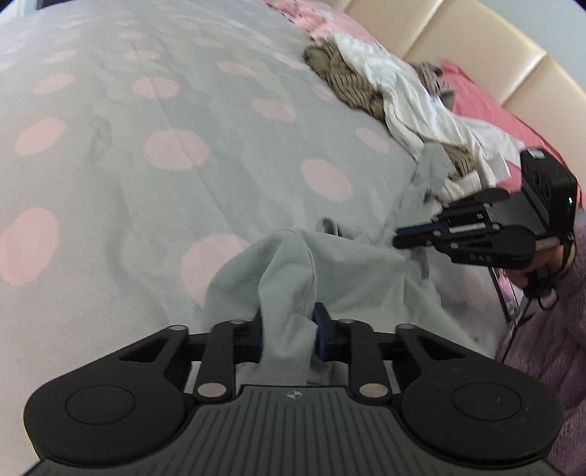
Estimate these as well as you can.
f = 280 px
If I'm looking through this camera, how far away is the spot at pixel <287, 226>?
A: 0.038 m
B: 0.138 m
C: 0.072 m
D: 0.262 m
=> D
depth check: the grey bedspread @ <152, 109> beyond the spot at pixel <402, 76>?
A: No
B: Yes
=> A
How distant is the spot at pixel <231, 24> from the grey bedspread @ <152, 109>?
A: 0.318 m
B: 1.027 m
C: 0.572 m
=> C
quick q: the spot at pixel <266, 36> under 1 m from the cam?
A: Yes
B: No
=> A
